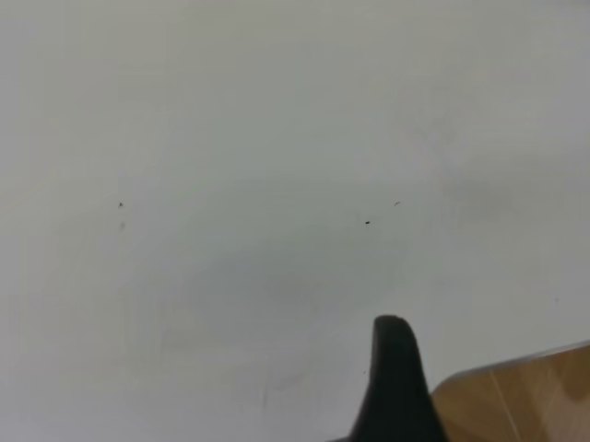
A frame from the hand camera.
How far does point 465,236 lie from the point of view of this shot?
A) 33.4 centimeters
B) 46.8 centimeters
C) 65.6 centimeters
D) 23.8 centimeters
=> B
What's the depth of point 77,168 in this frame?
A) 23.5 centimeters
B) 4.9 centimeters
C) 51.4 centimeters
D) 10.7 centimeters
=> C
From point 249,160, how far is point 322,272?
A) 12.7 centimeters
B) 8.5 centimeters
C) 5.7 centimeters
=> A
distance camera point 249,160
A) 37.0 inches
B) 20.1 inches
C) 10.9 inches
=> B
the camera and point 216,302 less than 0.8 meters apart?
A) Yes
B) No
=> A
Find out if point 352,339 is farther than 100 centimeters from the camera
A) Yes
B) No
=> B
